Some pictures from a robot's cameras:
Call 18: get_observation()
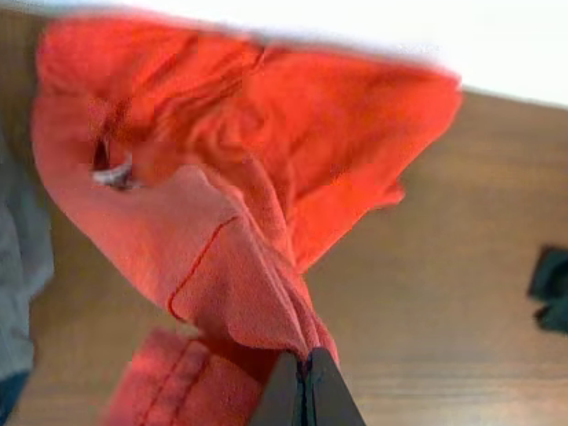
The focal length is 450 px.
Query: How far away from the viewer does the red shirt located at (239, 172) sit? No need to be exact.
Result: 0.48 m
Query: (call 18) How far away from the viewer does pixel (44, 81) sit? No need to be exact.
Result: 0.46 m
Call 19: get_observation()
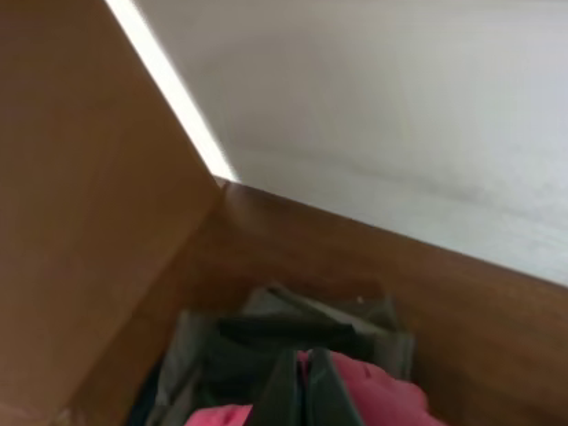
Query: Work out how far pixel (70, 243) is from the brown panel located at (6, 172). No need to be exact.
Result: 0.12 m
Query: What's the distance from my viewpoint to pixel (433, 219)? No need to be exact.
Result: 0.56 m
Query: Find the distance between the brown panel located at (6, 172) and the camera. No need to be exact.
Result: 0.48 m
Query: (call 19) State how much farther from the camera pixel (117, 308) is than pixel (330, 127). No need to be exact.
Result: 0.14 m
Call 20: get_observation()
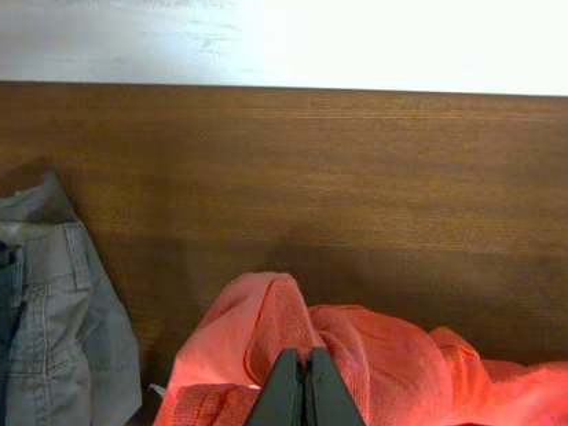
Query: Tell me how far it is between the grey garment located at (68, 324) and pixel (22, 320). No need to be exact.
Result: 0.03 m
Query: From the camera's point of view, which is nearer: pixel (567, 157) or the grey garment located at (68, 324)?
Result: the grey garment located at (68, 324)
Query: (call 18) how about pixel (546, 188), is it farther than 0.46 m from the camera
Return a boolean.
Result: true
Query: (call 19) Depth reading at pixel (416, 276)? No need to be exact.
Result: 0.59 m
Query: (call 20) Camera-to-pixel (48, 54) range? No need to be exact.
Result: 0.41 m
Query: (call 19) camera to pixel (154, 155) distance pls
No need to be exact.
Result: 0.64 m
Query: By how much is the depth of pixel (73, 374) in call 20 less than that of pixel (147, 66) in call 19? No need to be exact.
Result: 0.28 m
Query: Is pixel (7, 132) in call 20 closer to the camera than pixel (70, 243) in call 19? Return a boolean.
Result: true
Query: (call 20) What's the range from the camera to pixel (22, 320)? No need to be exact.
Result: 0.32 m
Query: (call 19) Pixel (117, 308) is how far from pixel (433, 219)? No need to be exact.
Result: 0.46 m
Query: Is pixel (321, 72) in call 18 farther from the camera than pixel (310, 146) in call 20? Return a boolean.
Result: true
